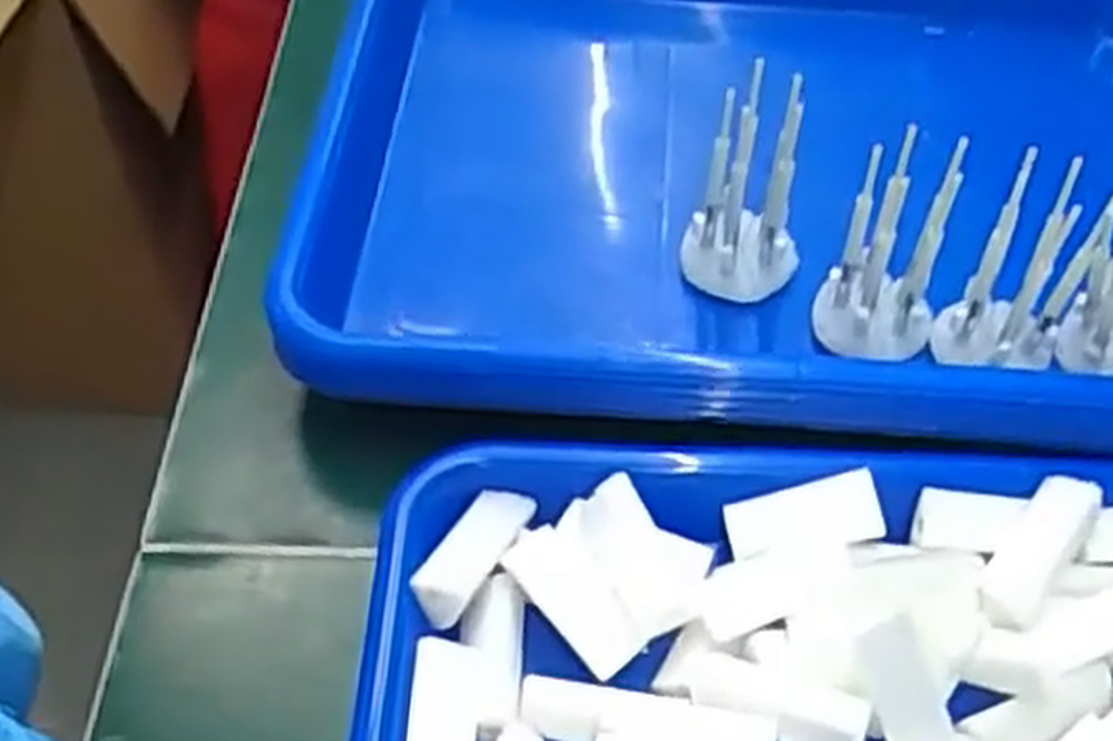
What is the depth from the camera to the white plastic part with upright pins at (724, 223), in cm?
40.8
